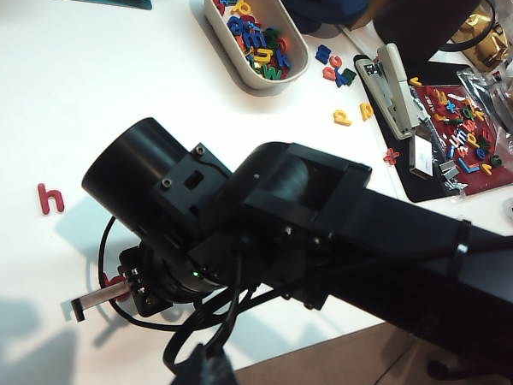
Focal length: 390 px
how far away is the red letter from the camera in this shot
[m] Return JSON.

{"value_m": 0.398}

What's the horizontal offset of the red letter from the tool tip in this view in m? Return JSON. Count right as positive.

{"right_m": -0.190}

